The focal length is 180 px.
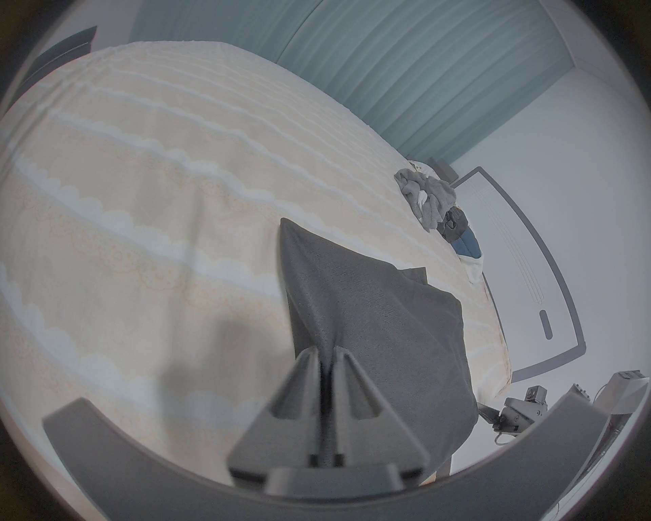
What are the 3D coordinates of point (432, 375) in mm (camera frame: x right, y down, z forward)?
(115, 123, 150)

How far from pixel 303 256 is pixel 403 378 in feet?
0.442

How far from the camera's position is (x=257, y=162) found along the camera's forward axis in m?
0.162

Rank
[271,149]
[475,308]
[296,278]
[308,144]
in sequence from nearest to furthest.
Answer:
[296,278] < [271,149] < [308,144] < [475,308]

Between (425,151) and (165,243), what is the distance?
191.5 centimetres

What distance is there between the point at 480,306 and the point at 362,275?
0.710m

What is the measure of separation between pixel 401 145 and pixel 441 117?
17.43 inches

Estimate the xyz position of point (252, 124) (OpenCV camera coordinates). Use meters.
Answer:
(-0.099, -0.185, 0.190)

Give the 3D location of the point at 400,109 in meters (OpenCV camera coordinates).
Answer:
(0.598, -1.196, 1.046)

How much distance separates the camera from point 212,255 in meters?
0.099

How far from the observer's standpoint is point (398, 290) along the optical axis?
0.176 meters

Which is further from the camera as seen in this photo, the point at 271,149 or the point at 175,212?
the point at 271,149

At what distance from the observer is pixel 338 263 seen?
141 millimetres

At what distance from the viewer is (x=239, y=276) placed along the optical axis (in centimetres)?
10.4

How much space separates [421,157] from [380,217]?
5.518 ft

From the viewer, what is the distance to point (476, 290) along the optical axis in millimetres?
587

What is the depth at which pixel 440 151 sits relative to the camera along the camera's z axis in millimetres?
1305

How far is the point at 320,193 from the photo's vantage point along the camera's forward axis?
202 millimetres

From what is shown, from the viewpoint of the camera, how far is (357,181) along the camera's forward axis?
0.291 m

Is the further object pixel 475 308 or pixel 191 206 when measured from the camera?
pixel 475 308

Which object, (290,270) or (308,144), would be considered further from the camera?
(308,144)

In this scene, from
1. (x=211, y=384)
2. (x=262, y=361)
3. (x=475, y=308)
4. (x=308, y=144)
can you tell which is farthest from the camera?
(x=475, y=308)

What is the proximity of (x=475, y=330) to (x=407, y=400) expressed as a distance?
43.0 cm
